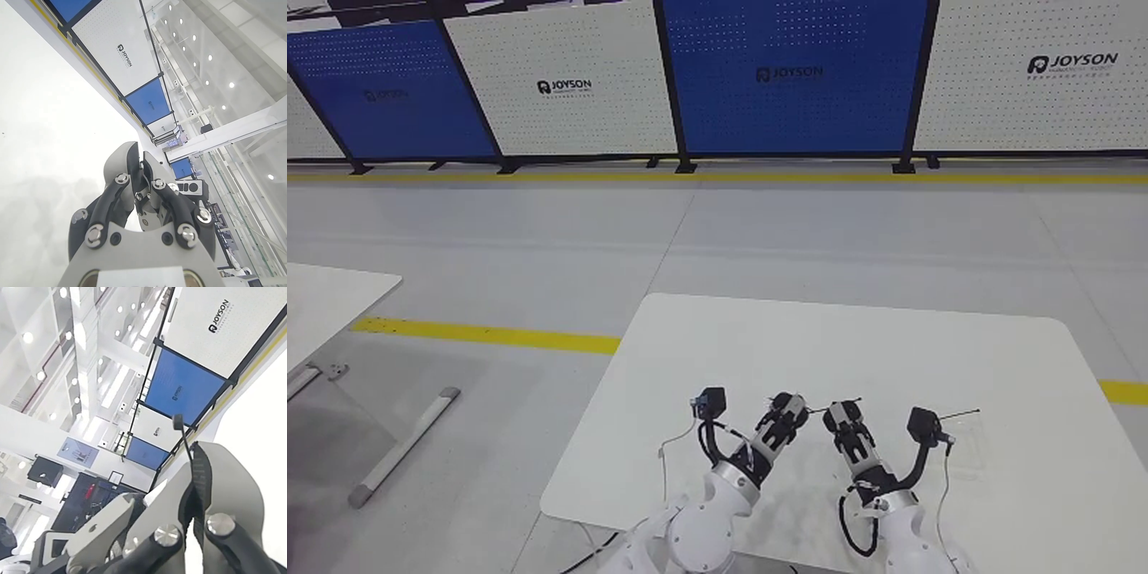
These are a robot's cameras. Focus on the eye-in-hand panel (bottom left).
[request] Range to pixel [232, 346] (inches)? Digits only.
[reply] 109.6
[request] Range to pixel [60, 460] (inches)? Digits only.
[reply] 186.3
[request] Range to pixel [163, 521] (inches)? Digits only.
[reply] 3.8
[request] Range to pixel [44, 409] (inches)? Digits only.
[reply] 258.9
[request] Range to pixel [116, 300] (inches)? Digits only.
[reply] 259.3
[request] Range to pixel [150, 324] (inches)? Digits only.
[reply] 258.3
